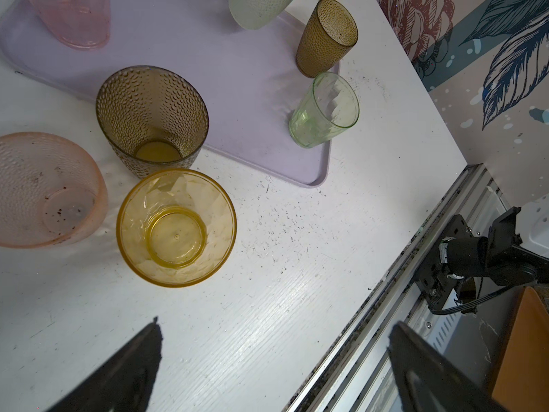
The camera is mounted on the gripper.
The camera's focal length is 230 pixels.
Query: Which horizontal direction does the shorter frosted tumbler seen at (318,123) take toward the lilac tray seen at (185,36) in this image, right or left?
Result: Left
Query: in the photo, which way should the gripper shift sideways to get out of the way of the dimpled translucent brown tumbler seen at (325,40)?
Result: Left
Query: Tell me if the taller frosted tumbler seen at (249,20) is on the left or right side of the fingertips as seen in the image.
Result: Left
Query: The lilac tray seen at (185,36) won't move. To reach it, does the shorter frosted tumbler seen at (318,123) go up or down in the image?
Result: Up
